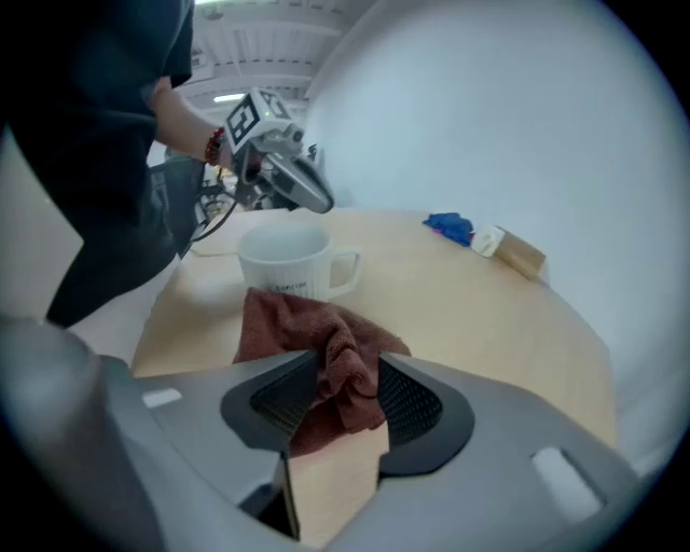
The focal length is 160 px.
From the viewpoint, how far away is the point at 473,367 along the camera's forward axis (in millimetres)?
150

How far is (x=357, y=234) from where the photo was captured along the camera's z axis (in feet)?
1.385

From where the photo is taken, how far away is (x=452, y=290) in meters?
0.268

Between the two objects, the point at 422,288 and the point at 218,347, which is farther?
the point at 422,288

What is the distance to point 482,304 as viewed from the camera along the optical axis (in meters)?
0.244

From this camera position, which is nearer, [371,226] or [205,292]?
[205,292]

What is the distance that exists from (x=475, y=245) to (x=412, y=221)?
9.94 inches

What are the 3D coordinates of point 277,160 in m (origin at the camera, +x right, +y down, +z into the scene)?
(-0.085, -0.139, 0.167)

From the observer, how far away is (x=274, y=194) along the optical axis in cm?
20.1

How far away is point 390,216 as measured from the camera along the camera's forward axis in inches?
24.40

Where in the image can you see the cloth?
(313,334)

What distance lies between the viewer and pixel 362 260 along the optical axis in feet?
1.042

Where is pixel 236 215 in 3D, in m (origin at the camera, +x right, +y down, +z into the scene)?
(-0.378, -0.201, 0.480)

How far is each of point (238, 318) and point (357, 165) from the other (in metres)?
1.770

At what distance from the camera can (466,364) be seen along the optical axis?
15.3 cm

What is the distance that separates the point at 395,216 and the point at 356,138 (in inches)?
53.72

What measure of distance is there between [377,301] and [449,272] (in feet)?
0.671

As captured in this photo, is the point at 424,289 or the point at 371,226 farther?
the point at 371,226
